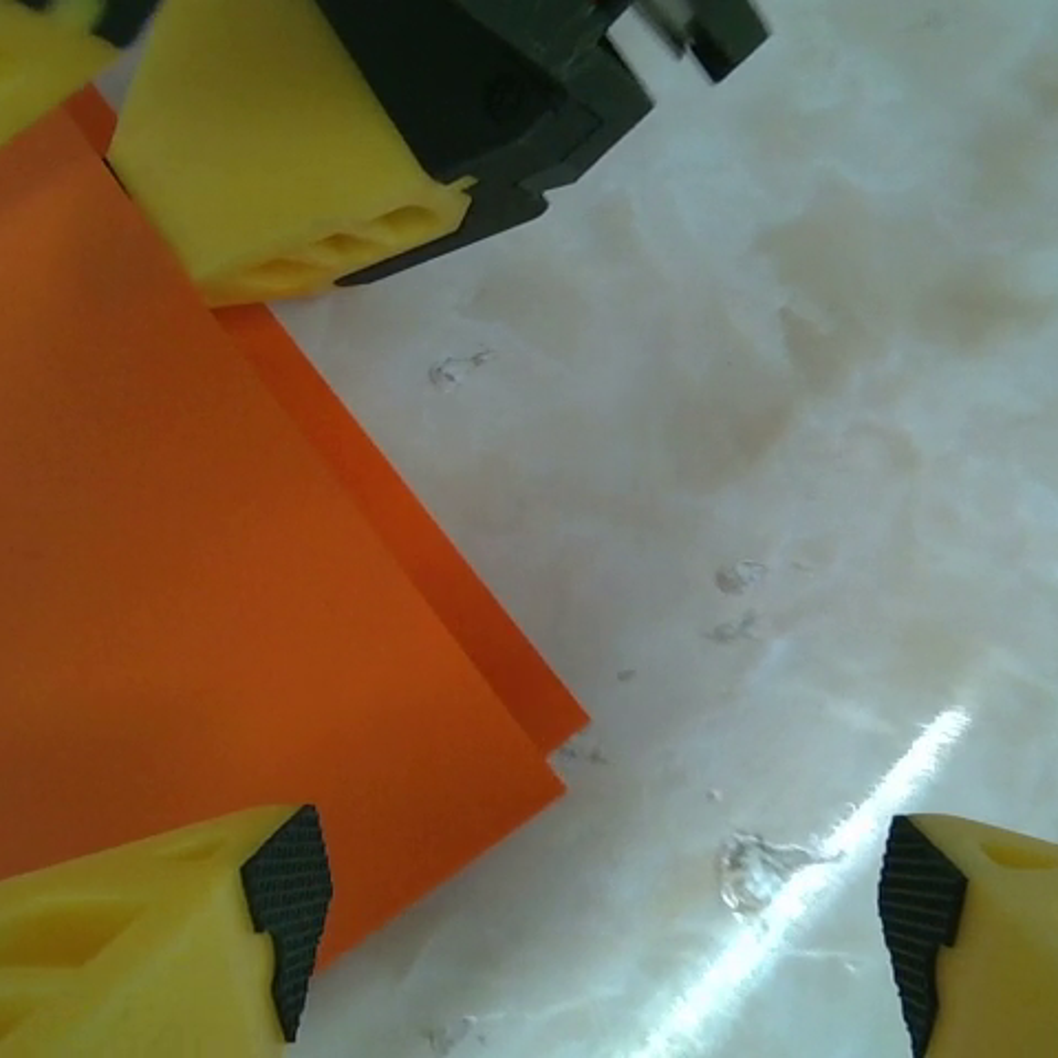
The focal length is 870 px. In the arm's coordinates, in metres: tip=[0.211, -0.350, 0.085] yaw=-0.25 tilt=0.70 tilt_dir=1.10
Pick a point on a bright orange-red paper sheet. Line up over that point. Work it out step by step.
Bright orange-red paper sheet: pixel (188, 611)
Going straight down, the gripper lands at: (533, 804)
Offset right in the picture ≈ -0.056 m
Offset up in the picture ≈ 0.030 m
Picture right, in the arm's axes = (cos(yaw), sin(yaw)) = (cos(-0.25), sin(-0.25)) = (0.969, -0.247)
Picture up, in the arm's axes = (-sin(yaw), cos(yaw)) = (0.247, 0.969)
Move = offset right · picture right + offset up · picture up = -0.056 · (0.969, -0.247) + 0.030 · (0.247, 0.969) = (-0.047, 0.043) m
Goal = tip + move = (0.211, -0.350) + (-0.047, 0.043) = (0.164, -0.307) m
Distance to move = √((-0.047)² + 0.043²) = 0.064 m
Lined up before the move (within 0.02 m)? 0.064 ≥ 0.02, so no
